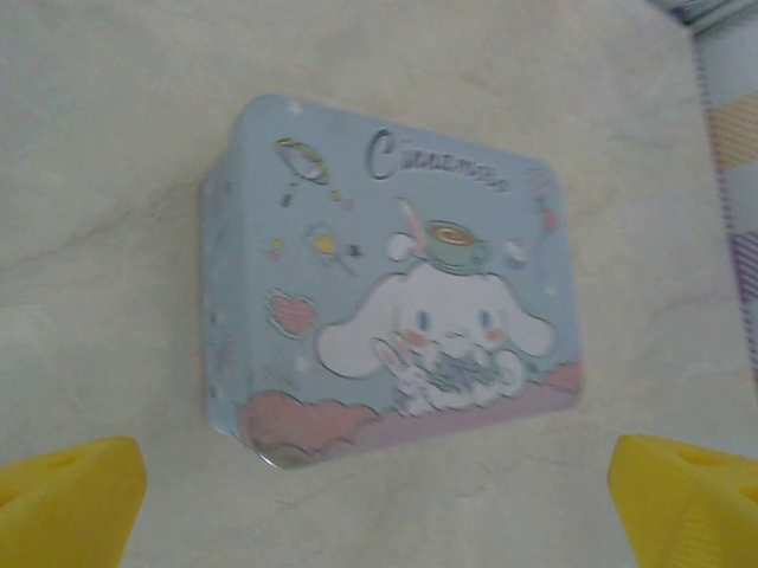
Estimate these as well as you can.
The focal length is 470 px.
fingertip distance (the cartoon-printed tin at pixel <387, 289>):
0.09 metres
